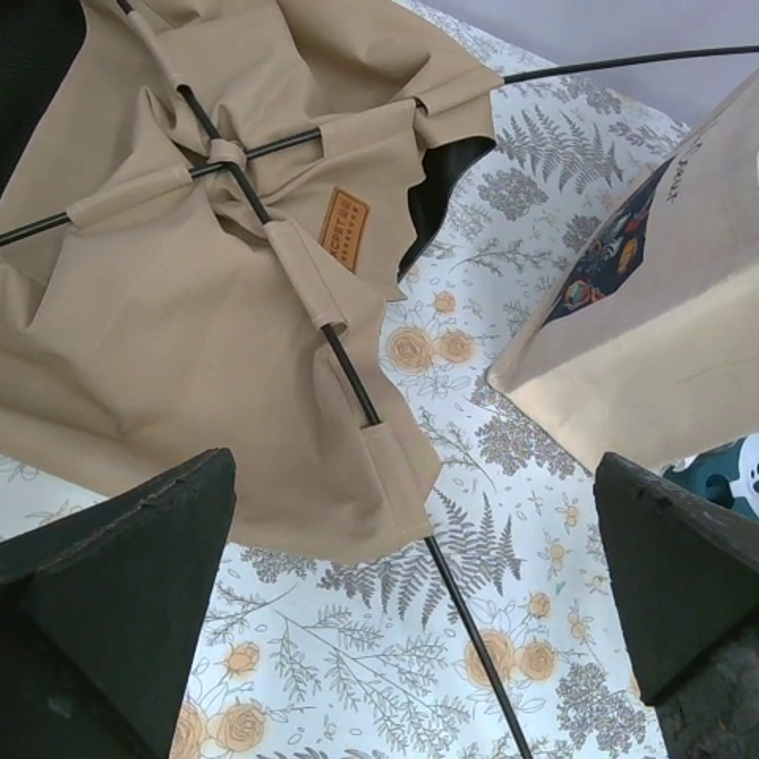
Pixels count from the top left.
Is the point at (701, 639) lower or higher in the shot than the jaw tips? In the shot, the point at (701, 639) appears lower than the jaw tips.
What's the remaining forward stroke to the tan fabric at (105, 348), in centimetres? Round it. About 16 centimetres, forward only.
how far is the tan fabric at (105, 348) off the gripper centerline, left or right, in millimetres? 179 millimetres left, more or less.
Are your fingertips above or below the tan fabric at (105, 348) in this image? In the image, the fingertips are below the tan fabric at (105, 348).
